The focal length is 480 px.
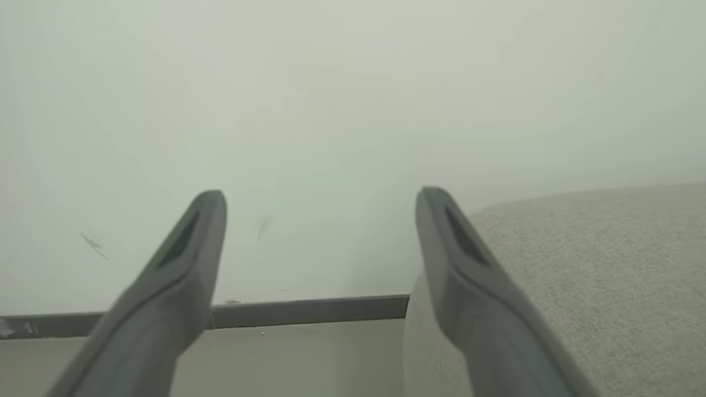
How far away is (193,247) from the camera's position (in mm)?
91

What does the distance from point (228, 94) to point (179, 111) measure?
0.074 metres

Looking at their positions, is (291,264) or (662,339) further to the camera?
(291,264)

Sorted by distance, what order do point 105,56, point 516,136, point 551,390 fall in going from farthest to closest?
point 516,136 > point 105,56 > point 551,390

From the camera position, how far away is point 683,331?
0.298 m

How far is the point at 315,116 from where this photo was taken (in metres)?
0.679

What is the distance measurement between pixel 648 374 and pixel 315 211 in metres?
0.526

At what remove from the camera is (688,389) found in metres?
0.266

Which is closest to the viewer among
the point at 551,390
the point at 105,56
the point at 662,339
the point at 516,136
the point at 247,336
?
the point at 551,390

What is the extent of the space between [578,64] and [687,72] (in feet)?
0.479

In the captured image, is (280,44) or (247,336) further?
(247,336)

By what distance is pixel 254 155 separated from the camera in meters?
0.698

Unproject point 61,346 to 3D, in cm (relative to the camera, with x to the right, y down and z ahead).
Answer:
(-51.1, 26.1, 78.3)

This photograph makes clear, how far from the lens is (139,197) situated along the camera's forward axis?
2.337ft

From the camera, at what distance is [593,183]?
758 mm

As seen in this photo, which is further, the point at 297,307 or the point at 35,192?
the point at 297,307

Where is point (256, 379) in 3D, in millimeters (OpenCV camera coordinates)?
(-149, 284, 729)

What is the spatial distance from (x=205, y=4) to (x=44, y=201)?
15.74 inches

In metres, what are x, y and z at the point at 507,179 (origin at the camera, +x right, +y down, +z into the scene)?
(0.227, -0.027, 0.747)

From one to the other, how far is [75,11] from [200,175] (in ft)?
0.875

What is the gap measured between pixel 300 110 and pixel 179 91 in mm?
168

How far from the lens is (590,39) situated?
65.7 centimetres

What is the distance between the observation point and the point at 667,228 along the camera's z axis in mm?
395
